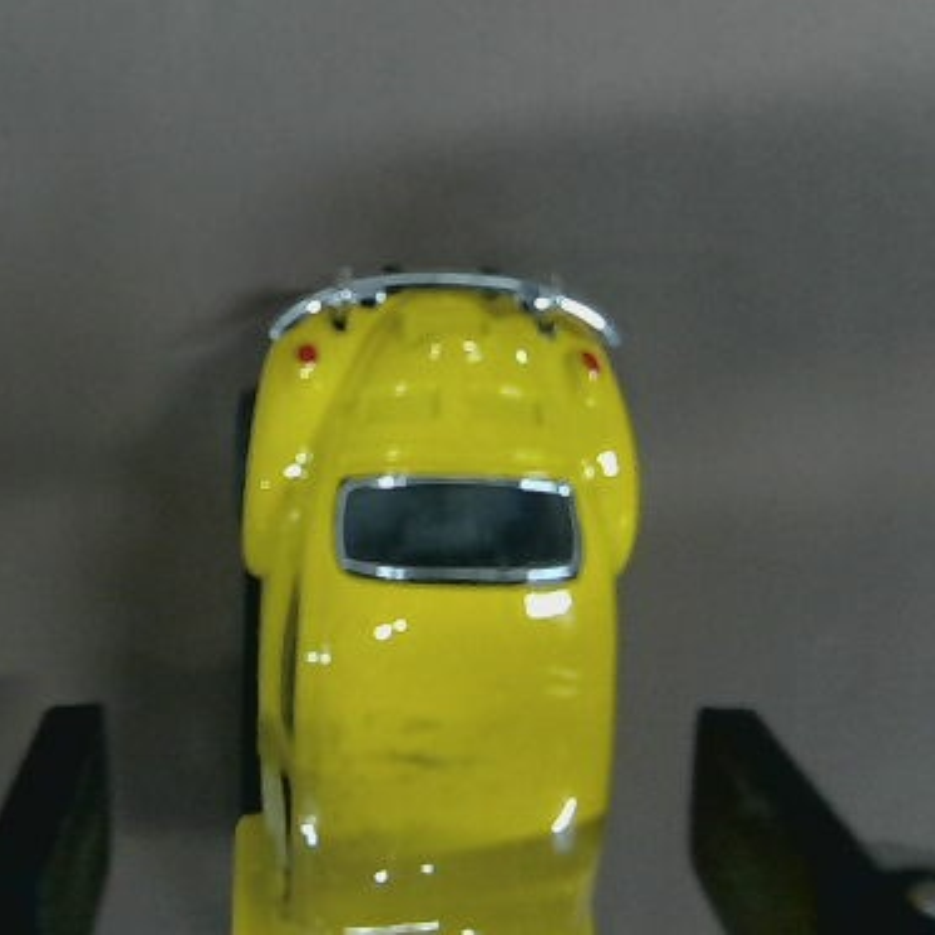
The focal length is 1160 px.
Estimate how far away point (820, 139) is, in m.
0.149
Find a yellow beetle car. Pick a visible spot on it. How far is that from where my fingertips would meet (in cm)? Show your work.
Where the fingertips would meet: pixel (392, 753), depth ≈ 16.0 cm
Yellow beetle car: pixel (442, 497), depth ≈ 12.6 cm
Ahead = object depth − fingertip depth = 12.6 − 16.0 = -3.4 cm
Right of the fingertips ≈ 0.3 cm
Down from the fingertips ≈ -4.0 cm
Straight-line distance = √(ahead² + right² + down²) = √((-3.4)² + 0.3² + (-4.0)²) = 5.3 cm
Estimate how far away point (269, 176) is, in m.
0.149
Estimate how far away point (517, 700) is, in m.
0.126
